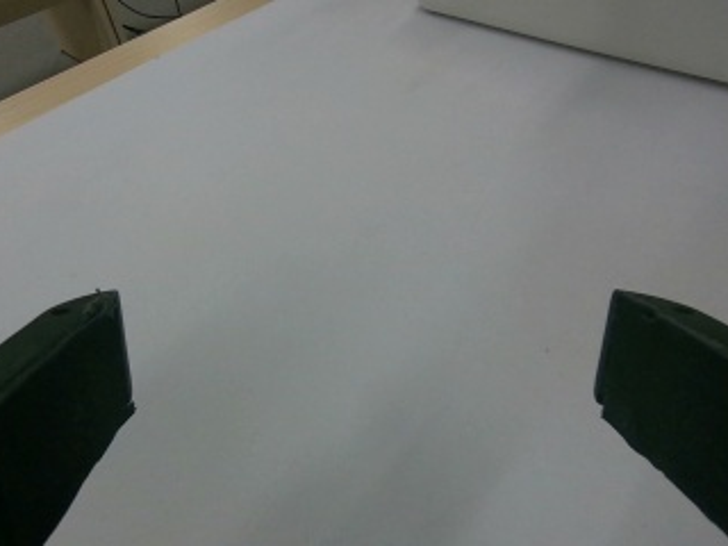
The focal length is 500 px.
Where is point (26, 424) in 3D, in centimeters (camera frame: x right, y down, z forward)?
(-4.6, 2.1, 6.3)

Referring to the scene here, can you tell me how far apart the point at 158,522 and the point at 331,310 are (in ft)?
0.348

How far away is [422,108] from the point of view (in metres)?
0.326

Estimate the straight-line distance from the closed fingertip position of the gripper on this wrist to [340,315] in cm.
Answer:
10.8

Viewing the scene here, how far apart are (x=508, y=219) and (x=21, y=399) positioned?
0.232 m

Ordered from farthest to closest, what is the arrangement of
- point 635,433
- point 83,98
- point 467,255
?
point 83,98, point 467,255, point 635,433

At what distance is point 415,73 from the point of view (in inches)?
13.95

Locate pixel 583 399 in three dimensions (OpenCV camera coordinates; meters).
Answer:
(0.083, 0.048, 0.193)

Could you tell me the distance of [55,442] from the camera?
0.069 metres

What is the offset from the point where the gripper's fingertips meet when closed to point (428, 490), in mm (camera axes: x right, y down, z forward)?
(22, 67, 58)

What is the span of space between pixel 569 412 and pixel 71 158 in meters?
0.316

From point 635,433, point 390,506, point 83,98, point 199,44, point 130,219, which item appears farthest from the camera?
point 199,44

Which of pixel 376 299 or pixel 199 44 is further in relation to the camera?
pixel 199 44

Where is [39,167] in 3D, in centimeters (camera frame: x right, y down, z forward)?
(-20.7, -6.8, 29.8)

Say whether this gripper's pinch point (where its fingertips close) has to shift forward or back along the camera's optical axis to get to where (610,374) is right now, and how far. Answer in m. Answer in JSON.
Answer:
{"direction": "back", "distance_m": 0.021}

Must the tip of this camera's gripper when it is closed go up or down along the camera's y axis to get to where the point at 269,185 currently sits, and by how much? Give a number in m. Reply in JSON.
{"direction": "up", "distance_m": 0.058}

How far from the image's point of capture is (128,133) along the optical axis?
32.0 cm

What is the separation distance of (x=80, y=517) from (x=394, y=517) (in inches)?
4.31

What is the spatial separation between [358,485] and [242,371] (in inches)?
2.59

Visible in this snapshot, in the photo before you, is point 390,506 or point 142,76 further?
point 142,76

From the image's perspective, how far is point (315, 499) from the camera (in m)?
0.170

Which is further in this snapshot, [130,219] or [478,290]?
[130,219]

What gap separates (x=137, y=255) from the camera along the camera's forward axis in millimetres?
247

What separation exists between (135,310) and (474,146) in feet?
0.684

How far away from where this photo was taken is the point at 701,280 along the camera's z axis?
0.750ft

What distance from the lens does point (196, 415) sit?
0.189 m

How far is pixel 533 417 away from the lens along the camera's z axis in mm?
189
